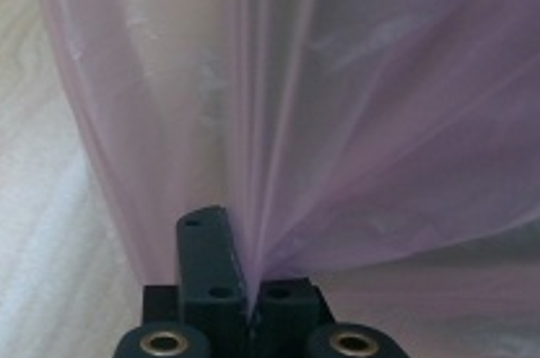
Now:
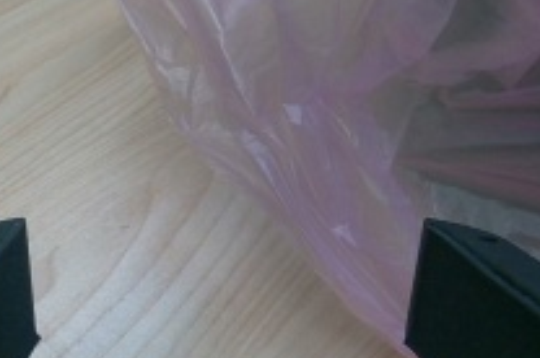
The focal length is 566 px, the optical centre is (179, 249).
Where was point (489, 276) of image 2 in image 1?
on the gripper
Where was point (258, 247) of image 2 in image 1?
out of view
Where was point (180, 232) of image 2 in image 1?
out of view
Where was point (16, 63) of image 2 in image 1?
out of view
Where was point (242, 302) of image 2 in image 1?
out of view
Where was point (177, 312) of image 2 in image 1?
out of view
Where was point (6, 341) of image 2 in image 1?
on the gripper
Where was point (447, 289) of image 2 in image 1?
on the gripper
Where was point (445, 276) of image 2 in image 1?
on the gripper
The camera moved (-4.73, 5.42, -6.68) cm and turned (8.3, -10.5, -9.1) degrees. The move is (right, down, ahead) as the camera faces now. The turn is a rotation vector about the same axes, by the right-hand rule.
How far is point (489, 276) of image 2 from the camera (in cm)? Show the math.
Match in image 1: it moves with the camera, so can't triangulate
Depth ≈ 8.4 cm
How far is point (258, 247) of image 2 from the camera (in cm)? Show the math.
Match in image 1: out of view, so can't triangulate
Depth ≈ 21.6 cm
